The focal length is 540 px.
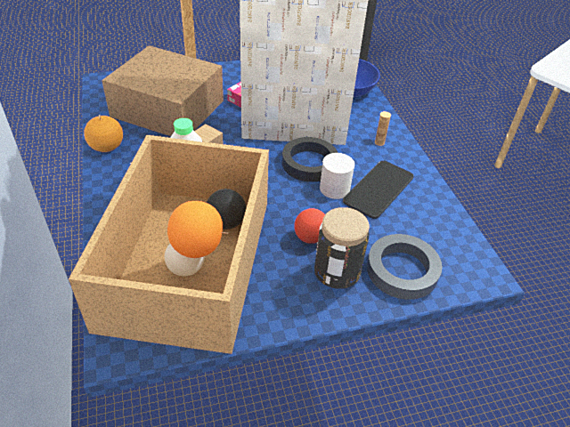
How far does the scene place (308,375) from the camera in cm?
154.9

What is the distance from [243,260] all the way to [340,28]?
442mm

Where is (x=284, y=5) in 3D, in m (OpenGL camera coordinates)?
(-0.001, 0.341, -0.881)

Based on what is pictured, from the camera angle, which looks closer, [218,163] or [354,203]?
[218,163]

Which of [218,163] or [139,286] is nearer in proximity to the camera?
[139,286]

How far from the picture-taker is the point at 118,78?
1052 mm

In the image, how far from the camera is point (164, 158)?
88.9 cm

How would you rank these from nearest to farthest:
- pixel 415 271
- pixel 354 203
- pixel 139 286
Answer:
pixel 139 286
pixel 415 271
pixel 354 203

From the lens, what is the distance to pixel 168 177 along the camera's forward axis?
0.917 m

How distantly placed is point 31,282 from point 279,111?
0.714 m

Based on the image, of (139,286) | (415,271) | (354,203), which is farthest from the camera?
(354,203)

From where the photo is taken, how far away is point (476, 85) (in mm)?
2749

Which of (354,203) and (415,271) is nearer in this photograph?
(415,271)

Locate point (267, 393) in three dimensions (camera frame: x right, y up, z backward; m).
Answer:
(-0.049, -0.506, -1.505)

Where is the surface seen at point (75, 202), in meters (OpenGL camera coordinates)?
(-0.782, 0.042, -2.011)

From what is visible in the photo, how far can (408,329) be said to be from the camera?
5.501ft

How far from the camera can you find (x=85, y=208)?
915mm

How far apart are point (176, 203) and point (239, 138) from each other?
218 millimetres

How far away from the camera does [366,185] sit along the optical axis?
3.211ft

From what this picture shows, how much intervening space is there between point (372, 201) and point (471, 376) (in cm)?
89.0

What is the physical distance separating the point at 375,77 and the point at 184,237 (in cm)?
68.3

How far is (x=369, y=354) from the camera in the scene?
1.608m

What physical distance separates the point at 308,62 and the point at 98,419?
1090mm
